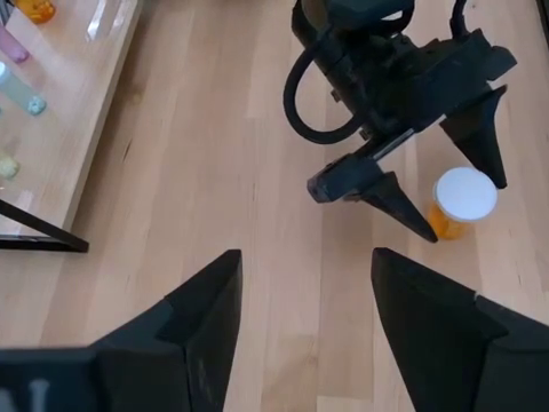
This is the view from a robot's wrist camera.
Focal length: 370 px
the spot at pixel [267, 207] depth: 15.4 in
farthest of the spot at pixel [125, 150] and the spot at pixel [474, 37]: The spot at pixel [125, 150]
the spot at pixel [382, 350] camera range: 12.5 in
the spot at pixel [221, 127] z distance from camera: 17.4 in
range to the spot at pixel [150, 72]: 19.6 in
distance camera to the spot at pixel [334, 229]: 14.5 in
